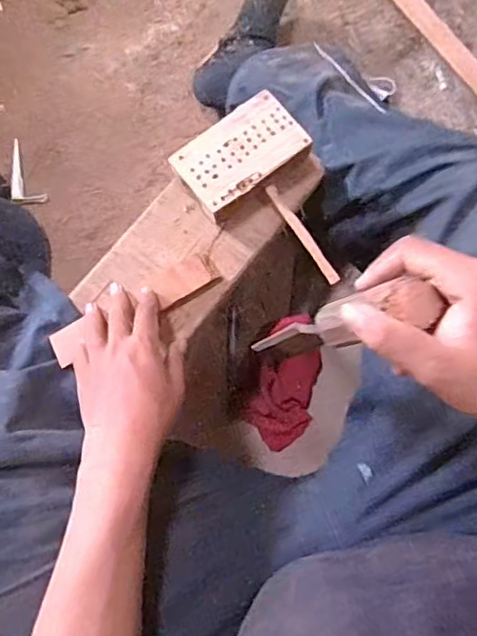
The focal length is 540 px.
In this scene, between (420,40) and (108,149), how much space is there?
530 mm

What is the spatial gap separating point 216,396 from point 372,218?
318mm

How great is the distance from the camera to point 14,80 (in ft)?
2.73

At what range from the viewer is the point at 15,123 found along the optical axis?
81.7 centimetres

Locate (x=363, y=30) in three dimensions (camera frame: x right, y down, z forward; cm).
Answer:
(20.3, -46.8, 86.2)

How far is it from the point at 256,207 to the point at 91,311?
19.7 cm

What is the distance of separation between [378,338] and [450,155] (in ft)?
1.10

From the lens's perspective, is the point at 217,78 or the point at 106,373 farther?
the point at 217,78

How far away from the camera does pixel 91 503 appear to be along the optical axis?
15.11 inches

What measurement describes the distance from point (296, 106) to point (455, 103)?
1.041 ft

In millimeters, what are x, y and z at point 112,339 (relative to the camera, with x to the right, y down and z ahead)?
(-108, 18, 464)

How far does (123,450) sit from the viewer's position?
0.40m

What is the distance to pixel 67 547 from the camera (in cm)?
38.2

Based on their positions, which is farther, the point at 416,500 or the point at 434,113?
the point at 434,113

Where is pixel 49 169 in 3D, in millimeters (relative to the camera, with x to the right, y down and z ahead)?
(-290, -229, 812)

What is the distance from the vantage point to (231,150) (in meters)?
0.53

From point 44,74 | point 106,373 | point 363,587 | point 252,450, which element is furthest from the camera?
point 44,74

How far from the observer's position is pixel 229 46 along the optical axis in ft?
2.45

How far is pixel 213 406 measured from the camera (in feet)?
2.48

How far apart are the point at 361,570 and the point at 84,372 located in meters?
0.26

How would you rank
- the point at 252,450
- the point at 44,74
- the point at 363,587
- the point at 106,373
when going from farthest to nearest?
the point at 44,74, the point at 252,450, the point at 106,373, the point at 363,587

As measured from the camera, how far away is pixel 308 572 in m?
0.39

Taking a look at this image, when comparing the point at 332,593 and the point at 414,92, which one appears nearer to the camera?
the point at 332,593
